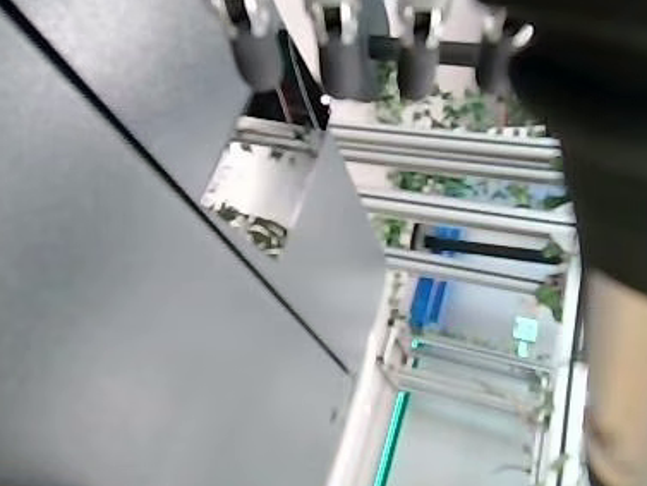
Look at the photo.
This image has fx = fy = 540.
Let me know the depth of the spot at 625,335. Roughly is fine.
7 centimeters
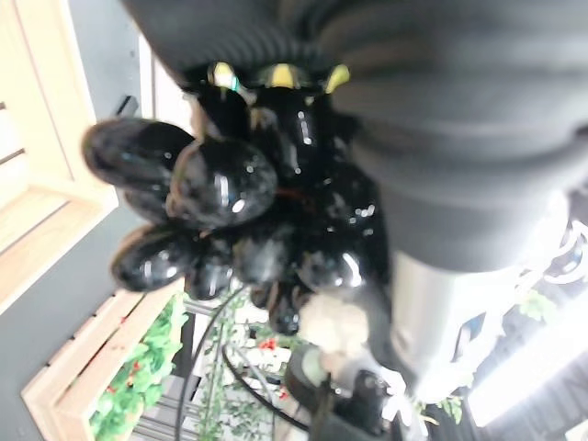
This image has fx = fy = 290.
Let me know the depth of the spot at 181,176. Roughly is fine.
8 centimeters
